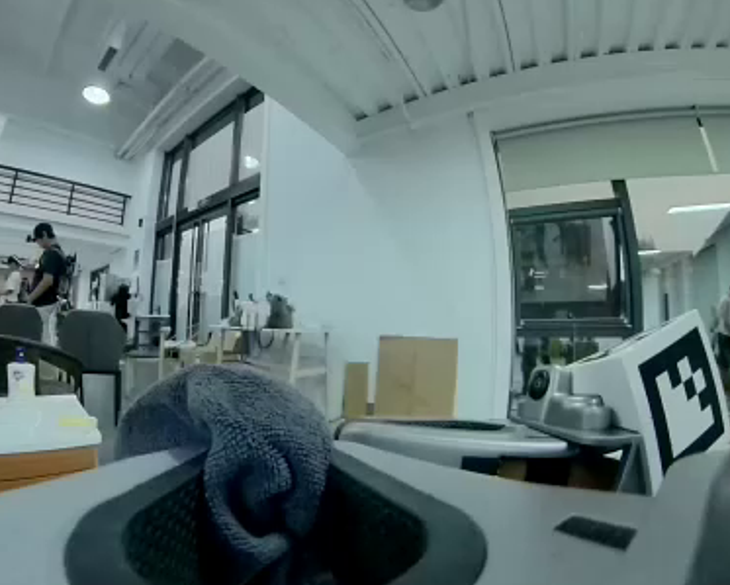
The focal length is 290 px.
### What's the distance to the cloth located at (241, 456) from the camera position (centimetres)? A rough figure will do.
Its depth is about 8 cm.

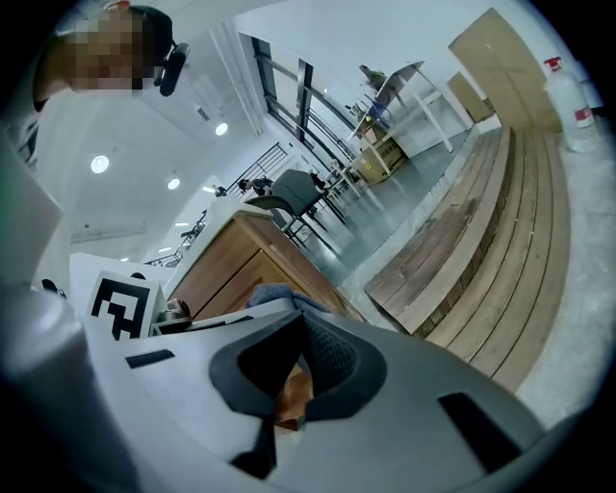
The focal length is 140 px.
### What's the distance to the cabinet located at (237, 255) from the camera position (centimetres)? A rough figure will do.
Its depth is about 25 cm.

